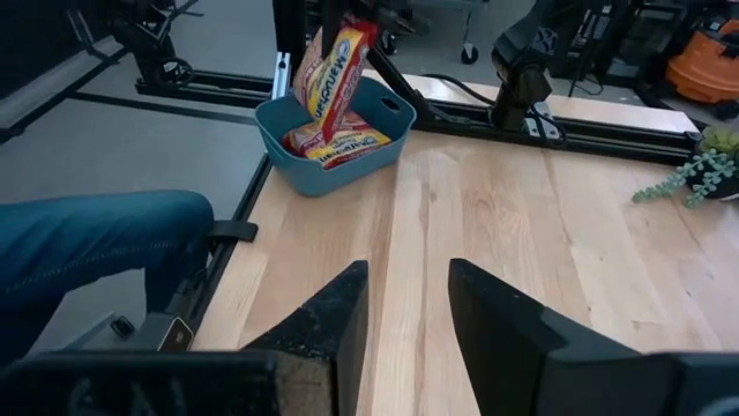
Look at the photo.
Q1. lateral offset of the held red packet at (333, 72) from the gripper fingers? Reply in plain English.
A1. Estimate: 5.8 centimetres to the left.

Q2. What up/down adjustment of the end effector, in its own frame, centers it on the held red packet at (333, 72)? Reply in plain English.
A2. Around 5.4 centimetres up, I think.

